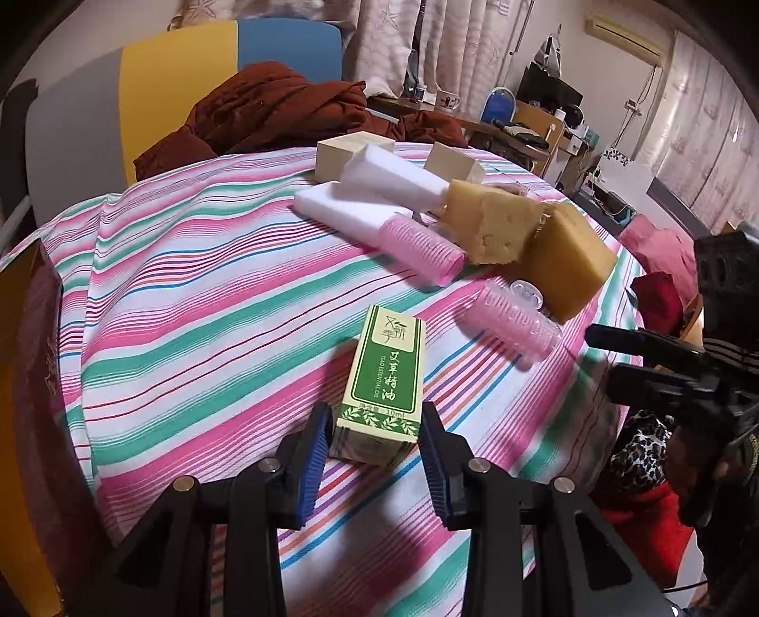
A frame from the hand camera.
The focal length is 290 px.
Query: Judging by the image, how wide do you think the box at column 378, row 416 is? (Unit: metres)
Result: Best guess: 0.028 metres.
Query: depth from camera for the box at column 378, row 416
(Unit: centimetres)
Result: 9.9 centimetres or so.
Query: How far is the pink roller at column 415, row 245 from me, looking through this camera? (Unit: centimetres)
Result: The depth is 20.2 centimetres.
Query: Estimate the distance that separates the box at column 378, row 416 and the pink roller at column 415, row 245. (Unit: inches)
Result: Roughly 5.5 inches.
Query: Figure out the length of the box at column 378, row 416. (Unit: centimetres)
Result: Approximately 6.7 centimetres.
